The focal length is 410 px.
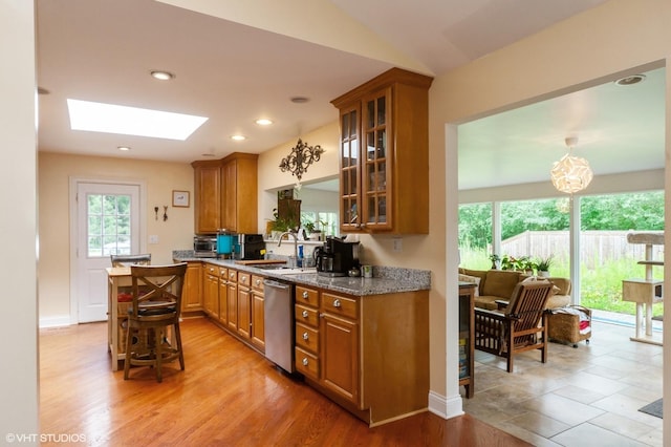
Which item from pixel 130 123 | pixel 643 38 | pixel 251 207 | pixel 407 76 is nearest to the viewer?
pixel 643 38

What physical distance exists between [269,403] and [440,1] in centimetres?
289

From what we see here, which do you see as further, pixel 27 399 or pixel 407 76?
pixel 407 76

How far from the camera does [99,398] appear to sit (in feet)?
10.1

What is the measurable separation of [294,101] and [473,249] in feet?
21.5

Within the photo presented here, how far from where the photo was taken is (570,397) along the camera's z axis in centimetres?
314

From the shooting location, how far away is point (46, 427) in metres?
2.60

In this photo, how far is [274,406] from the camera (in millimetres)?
2953

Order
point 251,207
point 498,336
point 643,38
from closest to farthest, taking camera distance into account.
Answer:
point 643,38 < point 498,336 < point 251,207

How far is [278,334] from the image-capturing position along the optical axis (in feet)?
11.7

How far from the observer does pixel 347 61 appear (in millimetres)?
2654

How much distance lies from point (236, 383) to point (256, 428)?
0.82 metres

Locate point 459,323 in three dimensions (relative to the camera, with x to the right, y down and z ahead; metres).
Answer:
(0.97, 0.78, 3.17)

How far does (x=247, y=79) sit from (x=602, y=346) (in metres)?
4.75

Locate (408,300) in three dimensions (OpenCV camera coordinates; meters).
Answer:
(0.51, 0.54, 2.85)

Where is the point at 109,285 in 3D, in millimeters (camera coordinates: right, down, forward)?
(-2284, 631, 4098)

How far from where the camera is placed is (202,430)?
260 cm

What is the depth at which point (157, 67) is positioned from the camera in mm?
2740

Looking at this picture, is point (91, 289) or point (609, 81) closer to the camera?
point (609, 81)

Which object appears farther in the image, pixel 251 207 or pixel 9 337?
pixel 251 207

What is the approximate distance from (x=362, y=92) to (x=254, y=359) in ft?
8.87

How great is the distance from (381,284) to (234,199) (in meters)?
3.35

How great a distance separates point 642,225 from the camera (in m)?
6.08
